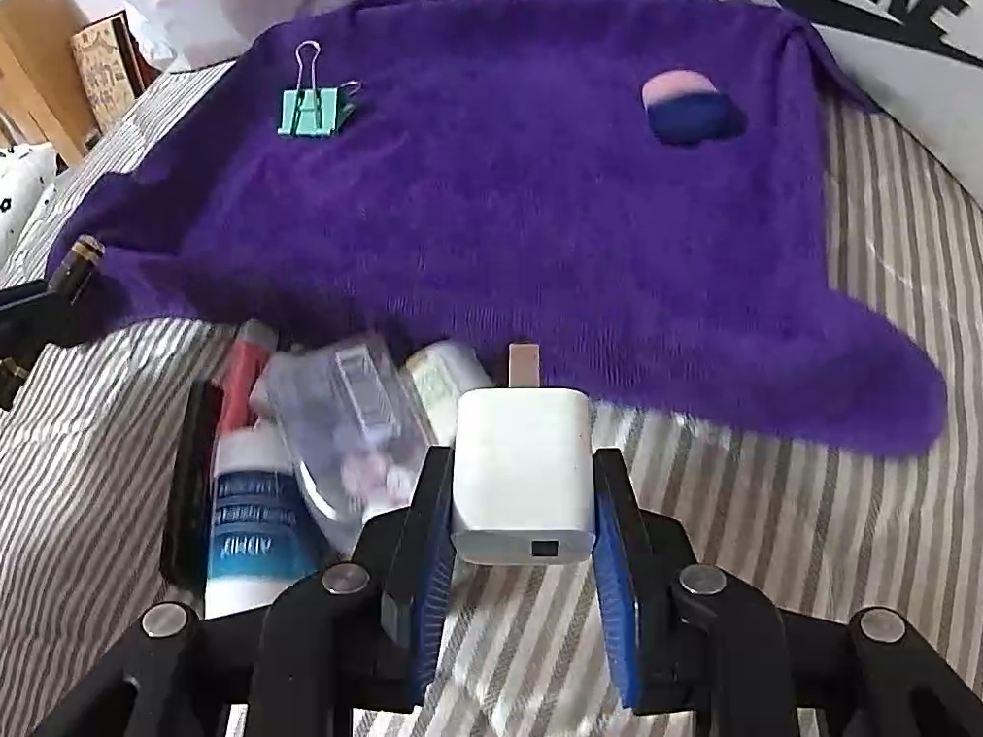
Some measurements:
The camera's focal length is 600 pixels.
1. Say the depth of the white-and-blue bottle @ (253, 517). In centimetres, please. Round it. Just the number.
15
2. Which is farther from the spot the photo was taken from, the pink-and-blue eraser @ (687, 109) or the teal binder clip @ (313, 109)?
teal binder clip
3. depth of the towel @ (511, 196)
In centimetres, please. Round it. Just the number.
25
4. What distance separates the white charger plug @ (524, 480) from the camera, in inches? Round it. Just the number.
4
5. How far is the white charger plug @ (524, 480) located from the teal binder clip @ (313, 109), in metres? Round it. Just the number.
0.27
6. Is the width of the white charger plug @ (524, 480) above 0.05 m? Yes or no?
no
